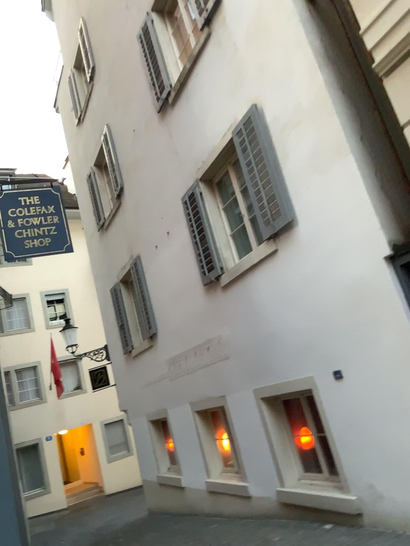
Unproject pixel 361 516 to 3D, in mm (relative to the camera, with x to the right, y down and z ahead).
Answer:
(1462, 2321, 4215)

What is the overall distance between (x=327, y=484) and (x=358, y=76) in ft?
13.5

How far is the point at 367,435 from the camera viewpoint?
4.05m

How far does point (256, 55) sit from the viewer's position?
15.8ft

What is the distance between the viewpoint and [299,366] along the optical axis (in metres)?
4.78

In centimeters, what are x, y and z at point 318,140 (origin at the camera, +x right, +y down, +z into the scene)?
(106, -117, 420)

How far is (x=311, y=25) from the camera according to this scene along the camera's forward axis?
14.2 ft

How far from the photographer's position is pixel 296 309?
185 inches

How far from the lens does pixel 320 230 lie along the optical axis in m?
4.30

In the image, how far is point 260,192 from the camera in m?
4.95

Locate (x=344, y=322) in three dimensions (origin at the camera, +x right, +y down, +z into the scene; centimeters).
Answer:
(129, 50, 416)

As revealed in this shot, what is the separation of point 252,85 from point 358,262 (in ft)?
7.62

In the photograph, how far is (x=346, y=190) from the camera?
3.97m

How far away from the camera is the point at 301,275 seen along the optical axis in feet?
15.1

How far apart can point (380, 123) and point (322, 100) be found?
0.56 m

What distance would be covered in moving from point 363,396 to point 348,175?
77.8 inches
